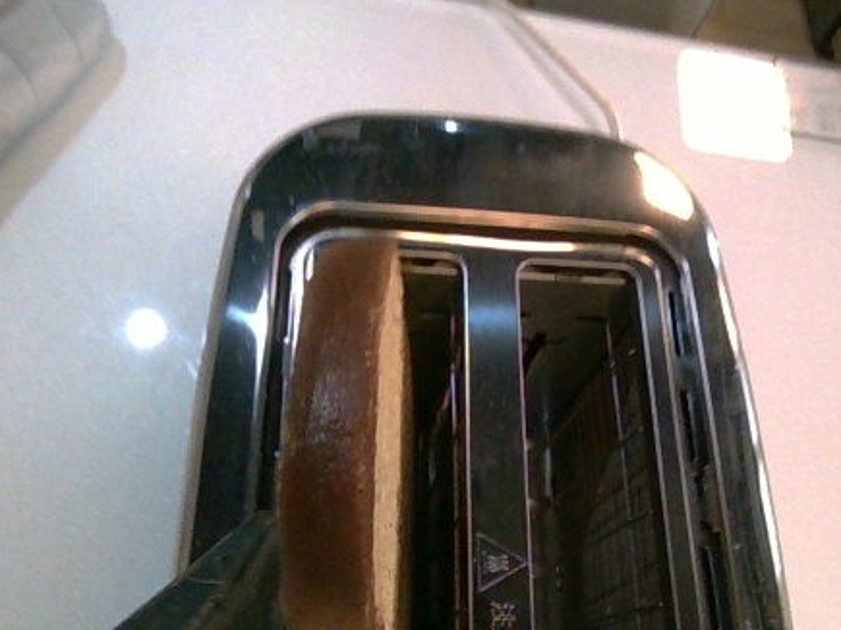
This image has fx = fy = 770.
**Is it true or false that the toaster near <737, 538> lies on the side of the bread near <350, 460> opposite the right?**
false

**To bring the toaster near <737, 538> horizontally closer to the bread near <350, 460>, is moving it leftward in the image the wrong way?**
no

